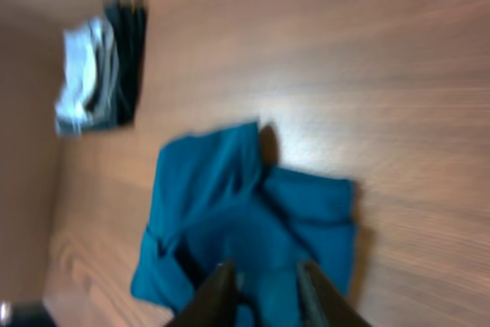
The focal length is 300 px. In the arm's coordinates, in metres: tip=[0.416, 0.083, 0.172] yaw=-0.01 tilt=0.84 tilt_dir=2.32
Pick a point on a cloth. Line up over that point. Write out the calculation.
Cloth: at (249, 213)
Where the gripper would land: (409, 231)
Error right in the picture ~ -0.151 m
Error up in the picture ~ 0.011 m
Picture right, in the arm's axes = (cos(yaw), sin(yaw)) = (cos(-0.01), sin(-0.01)) = (1.000, -0.010)
Picture up, in the arm's axes = (-sin(yaw), cos(yaw)) = (0.010, 1.000)
Move = error right * picture right + error up * picture up = -0.151 * (1.000, -0.010) + 0.011 * (0.010, 1.000) = (-0.151, 0.013) m
New position = tip + move = (0.416, 0.083) + (-0.151, 0.013) = (0.265, 0.096) m
Length of the move = sqrt((-0.151)**2 + 0.013**2) = 0.152 m
Lined up before moving (within 0.02 m)? 0.152 >= 0.02, so no
